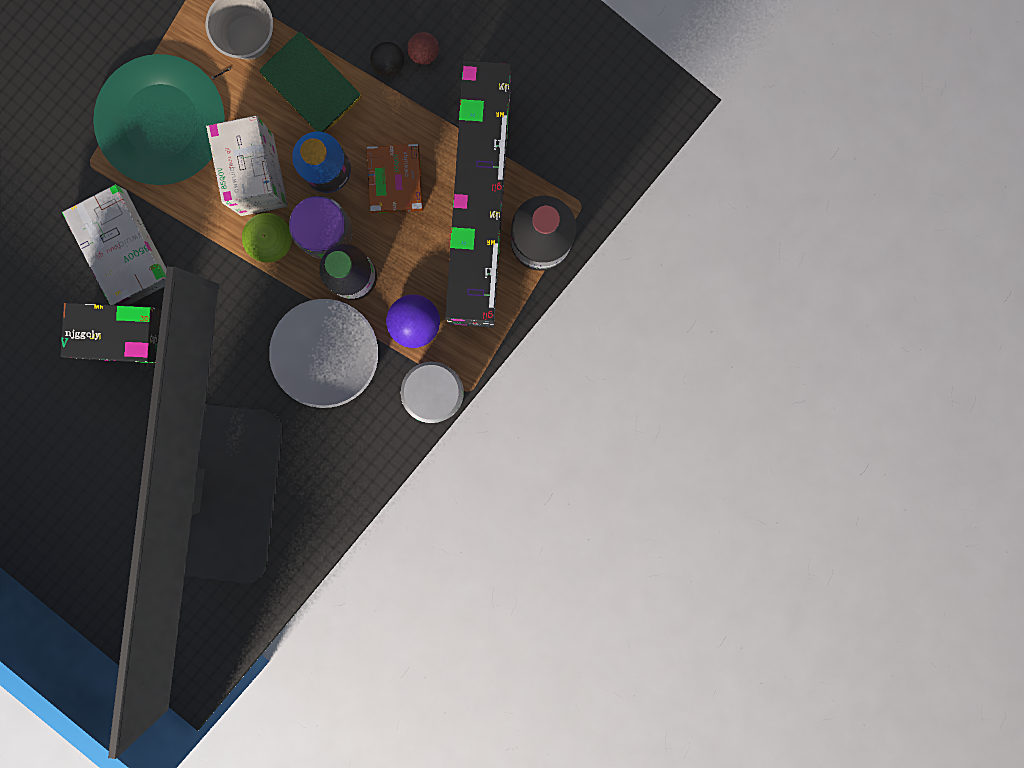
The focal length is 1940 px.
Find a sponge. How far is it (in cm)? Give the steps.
Pixel: (310, 83)
Edges: (279, 51), (342, 116)
Size in the image = √((342 − 279)² + (116 − 51)²) = 91 px
Real size ≈ 11.4 cm
Distance from the camera = focal length × real size / size in the image = 1940 × 11.4 / 91 = 243.0 cm
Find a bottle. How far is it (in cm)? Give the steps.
Pixel: (348, 272)
Edges: (331, 289), (365, 255)
Size in the image = √((365 − 331)² + (289 − 255)²) = 48 px
Real size ≈ 5.8 cm
Distance from the camera = focal length × real size / size in the image = 1940 × 5.8 / 48 = 234.4 cm
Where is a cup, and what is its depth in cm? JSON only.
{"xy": [240, 27], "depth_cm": 244.9}
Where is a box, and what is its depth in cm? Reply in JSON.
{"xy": [247, 166], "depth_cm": 228.2}
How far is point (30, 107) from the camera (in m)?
2.45
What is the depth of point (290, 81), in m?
2.42
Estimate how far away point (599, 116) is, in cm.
245.5
